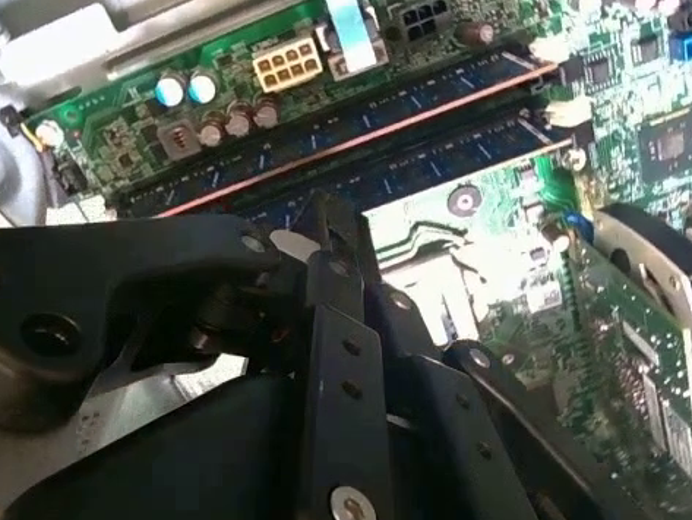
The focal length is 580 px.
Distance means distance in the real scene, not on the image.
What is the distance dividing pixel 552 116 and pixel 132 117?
130 mm

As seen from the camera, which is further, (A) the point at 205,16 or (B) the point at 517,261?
(B) the point at 517,261

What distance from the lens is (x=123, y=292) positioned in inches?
3.27

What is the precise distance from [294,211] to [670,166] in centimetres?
13.2

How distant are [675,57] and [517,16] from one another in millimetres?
53

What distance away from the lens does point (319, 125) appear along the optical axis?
17.4 centimetres

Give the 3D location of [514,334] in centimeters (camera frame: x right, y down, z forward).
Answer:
(6.7, 3.0, 23.7)

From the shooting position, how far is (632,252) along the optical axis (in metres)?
0.17

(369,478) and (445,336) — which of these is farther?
(445,336)

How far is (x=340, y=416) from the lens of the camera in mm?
75

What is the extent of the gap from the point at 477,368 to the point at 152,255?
64 millimetres

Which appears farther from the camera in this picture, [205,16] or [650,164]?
[650,164]

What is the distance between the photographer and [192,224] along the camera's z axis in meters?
0.10

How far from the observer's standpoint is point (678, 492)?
0.666ft

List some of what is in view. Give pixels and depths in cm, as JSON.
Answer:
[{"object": "stick", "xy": [463, 160], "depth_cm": 17.2}, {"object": "graphics card", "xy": [660, 342], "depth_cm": 16.6}]

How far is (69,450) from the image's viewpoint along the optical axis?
0.07 metres

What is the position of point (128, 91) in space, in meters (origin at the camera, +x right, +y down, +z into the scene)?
(-0.068, -0.052, 0.175)

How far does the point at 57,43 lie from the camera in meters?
0.17
